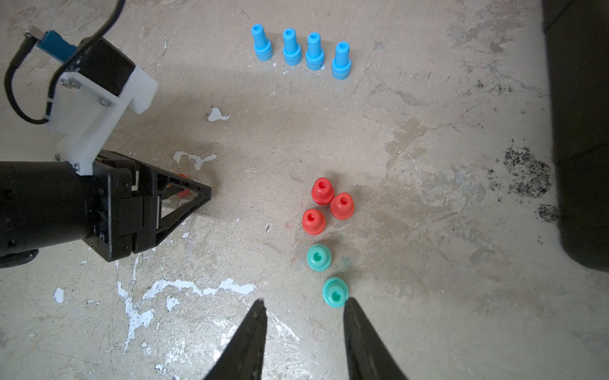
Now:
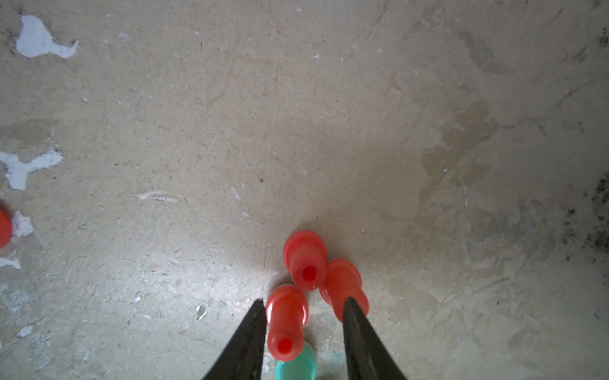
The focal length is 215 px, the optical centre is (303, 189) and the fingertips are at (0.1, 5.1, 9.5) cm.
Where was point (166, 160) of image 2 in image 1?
[258, 154]
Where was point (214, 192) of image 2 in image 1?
[278, 167]
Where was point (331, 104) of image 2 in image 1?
[334, 126]
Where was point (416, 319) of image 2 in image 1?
[395, 238]
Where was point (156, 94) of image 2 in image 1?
[257, 129]
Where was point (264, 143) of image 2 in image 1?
[302, 145]
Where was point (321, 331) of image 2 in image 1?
[335, 242]
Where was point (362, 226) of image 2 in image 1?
[354, 182]
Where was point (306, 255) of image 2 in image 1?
[324, 193]
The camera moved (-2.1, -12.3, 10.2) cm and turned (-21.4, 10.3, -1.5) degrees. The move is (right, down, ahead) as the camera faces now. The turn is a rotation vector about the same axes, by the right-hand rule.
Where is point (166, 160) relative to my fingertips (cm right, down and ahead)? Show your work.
In image 1: (258, 154)
Lens distortion: small
Without the rotation = (258, 154) rotated by (21.4, -10.3, 1.5) degrees = (207, 54)
Parallax in y = 54 - 160 = -106 px
Pixels from centre = 54 - 189 = -135 px
Depth = (focal length · move down - pixels from centre · move ahead) / parallax = (215 · (-12.3) - (-135) · 10.2) / (-106) = (-2644.5 - (-1377)) / (-106) = -1267.5 / (-106) = 12.0 cm
Right of the camera = (x - centre x) · depth / focal length = (166 - 303) · 12.0 / 215 = -7.6 cm
Down from the camera = (y - centre y) · depth / focal length = (160 - 189) · 12.0 / 215 = -1.6 cm
From the fingertips = (right, down, depth) - fingertips = (-7.6, -1.6, 12.0) - (0.1, 5.1, 9.5) = (-7.7, -6.7, 2.5) cm
Between the fingers? no
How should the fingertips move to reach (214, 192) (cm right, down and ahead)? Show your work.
In image 1: (278, 167)
Lens distortion: small
Without the rotation = (278, 167) rotated by (21.4, -10.3, 1.5) degrees = (233, 74)
Parallax in y = 74 - 192 = -118 px
Pixels from centre = 74 - 189 = -115 px
Depth = (focal length · move down - pixels from centre · move ahead) / parallax = (215 · (-12.3) - (-115) · 10.2) / (-118) = (-2644.5 - (-1173)) / (-118) = -1471.5 / (-118) = 12.5 cm
Right of the camera = (x - centre x) · depth / focal length = (214 - 303) · 12.5 / 215 = -5.2 cm
Down from the camera = (y - centre y) · depth / focal length = (192 - 189) · 12.5 / 215 = 0.2 cm
From the fingertips = (right, down, depth) - fingertips = (-5.2, 0.2, 12.5) - (0.1, 5.1, 9.5) = (-5.3, -4.9, 3.0) cm
Between the fingers? no
